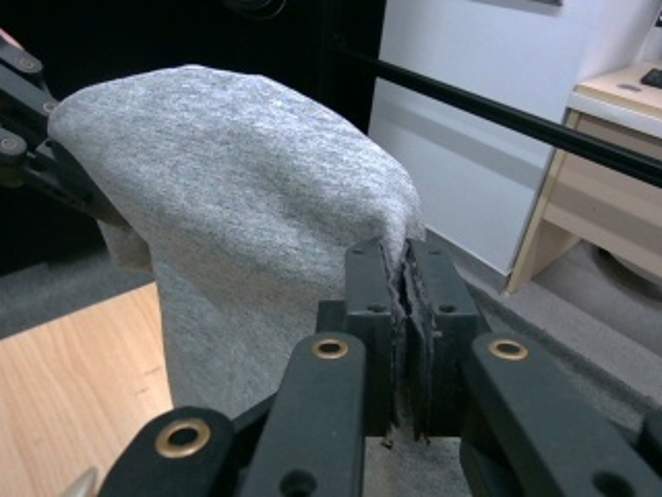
the surface at 658,251 depth (from camera): 45 inches.
camera range to the surface at 160,63: 49 inches.
the surface at 644,96 depth value: 43 inches.
the surface at 594,131 z-depth: 46 inches.
deeper of the surface at 480,301 and the surface at 38,25: The surface at 480,301.
